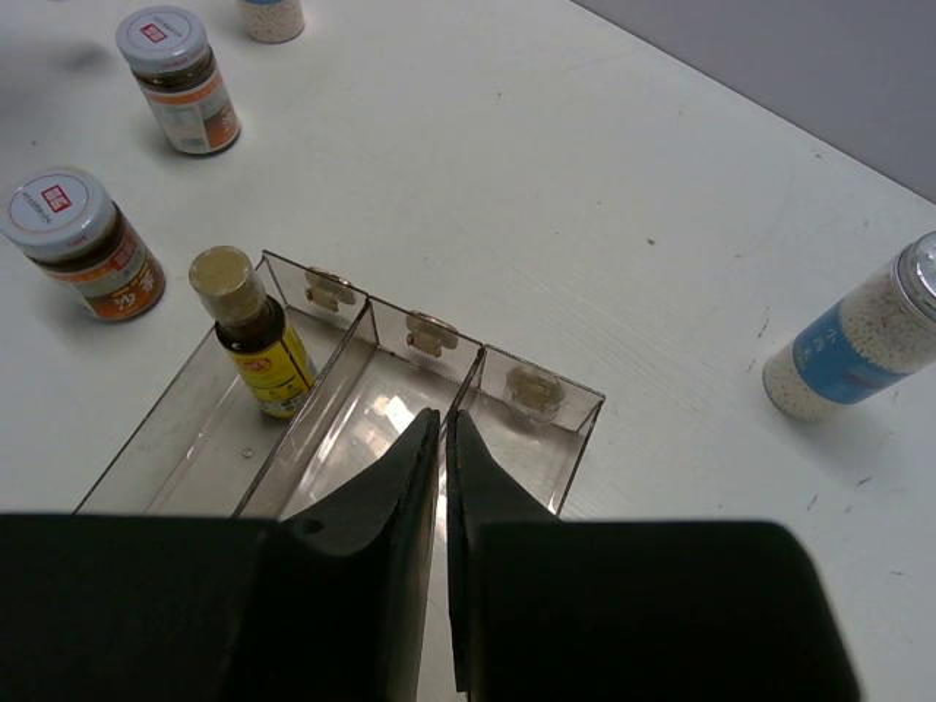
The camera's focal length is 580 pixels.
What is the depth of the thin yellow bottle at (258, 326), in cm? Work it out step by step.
Actual size ≈ 3.5 cm
Edges: (225, 347), (284, 311)
Size in the image = √((284 - 225)² + (347 - 311)²) = 69 px
Depth = focal length × actual size / size in the image = 580 × 3.5 / 69 = 29.4 cm
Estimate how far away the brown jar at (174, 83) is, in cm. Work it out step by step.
Actual size ≈ 6.0 cm
Edges: (146, 99), (215, 61)
Size in the image = √((215 - 146)² + (99 - 61)²) = 79 px
Depth = focal length × actual size / size in the image = 580 × 6.0 / 79 = 44.1 cm
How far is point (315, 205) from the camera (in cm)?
47.2
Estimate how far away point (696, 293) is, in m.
0.456
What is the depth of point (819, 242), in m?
0.486
